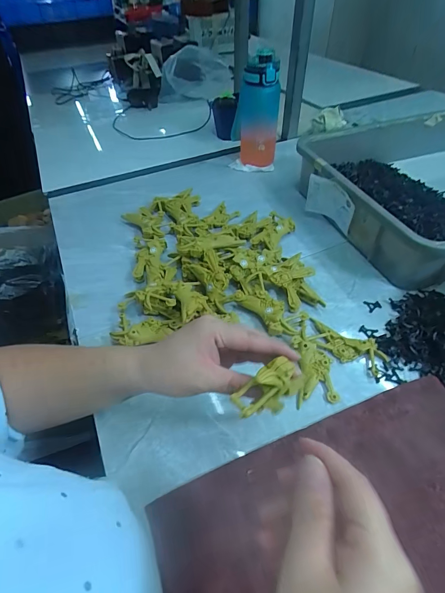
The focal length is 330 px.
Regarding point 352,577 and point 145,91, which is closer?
point 352,577

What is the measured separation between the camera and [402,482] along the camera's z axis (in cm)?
31.2

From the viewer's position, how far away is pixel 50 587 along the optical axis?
0.18 metres

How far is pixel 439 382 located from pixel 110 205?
64.7 cm

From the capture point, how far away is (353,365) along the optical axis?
15.85 inches

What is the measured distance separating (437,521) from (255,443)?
0.563ft

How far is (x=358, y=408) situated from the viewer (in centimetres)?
36.2

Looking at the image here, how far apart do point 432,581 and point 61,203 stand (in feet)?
2.59

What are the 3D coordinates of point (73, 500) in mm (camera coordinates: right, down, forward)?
(-104, 143, 228)

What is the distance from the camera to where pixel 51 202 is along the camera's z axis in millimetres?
690

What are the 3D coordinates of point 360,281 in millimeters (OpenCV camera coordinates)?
(214, -23, 505)

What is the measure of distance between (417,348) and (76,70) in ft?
6.28

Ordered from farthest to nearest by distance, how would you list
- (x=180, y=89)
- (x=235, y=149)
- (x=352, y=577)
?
(x=180, y=89), (x=235, y=149), (x=352, y=577)

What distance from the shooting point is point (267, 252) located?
0.52m

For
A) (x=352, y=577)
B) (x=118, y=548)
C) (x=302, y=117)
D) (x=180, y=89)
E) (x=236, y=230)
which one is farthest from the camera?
(x=180, y=89)

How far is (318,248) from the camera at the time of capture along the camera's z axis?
0.57m

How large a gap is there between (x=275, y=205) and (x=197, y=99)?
0.71 m

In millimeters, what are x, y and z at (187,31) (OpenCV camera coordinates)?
(-160, -1222, 1503)

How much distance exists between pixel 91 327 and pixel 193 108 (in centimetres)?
97.0

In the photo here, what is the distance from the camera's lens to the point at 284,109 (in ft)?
2.73

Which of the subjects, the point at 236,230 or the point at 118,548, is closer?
the point at 118,548

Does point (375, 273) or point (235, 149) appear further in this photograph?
point (235, 149)

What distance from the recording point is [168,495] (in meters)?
0.31
